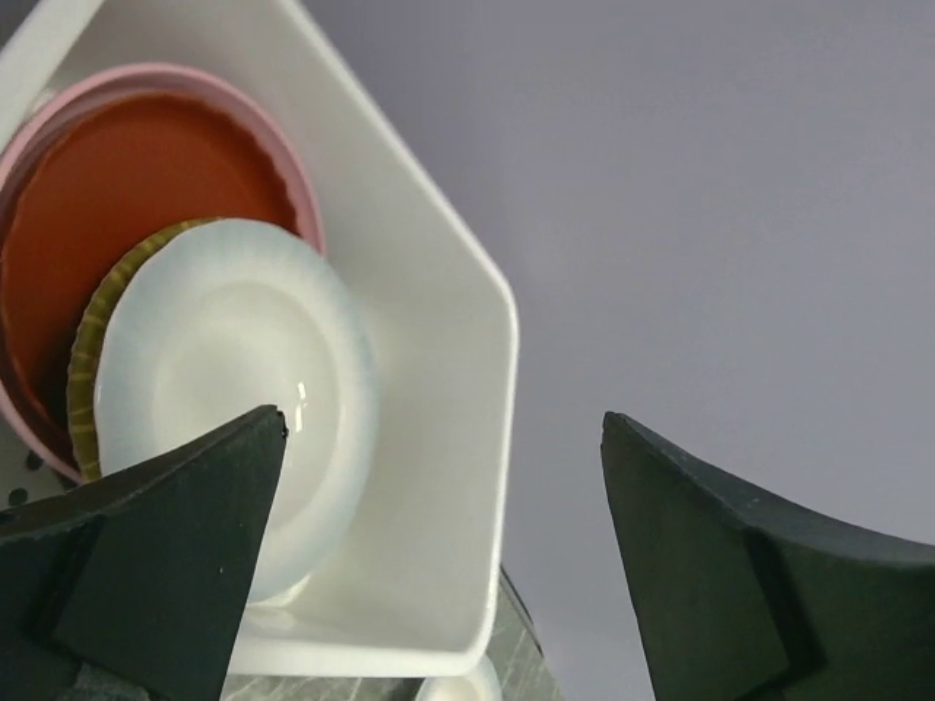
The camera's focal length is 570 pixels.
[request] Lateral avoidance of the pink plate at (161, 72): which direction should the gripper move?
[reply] right
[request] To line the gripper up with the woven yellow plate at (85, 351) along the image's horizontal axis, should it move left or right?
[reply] left
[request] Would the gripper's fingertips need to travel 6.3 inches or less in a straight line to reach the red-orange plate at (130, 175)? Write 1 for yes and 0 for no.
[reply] 0
